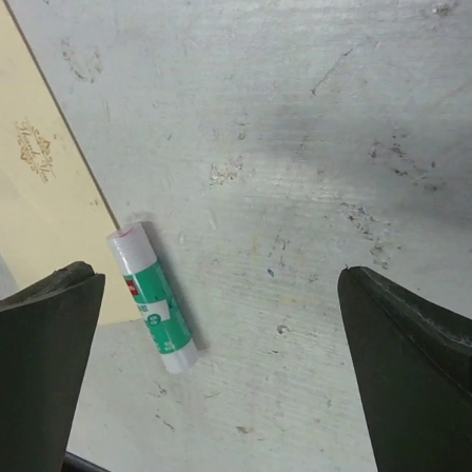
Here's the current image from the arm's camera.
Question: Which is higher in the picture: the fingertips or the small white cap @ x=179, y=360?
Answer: The fingertips

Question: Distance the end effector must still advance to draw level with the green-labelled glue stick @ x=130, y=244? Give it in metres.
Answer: 0.056 m

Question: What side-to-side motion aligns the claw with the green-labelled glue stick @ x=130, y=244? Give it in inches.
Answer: Left: 1.8 in

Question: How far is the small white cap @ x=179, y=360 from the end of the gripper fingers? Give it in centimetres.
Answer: 11.3 cm

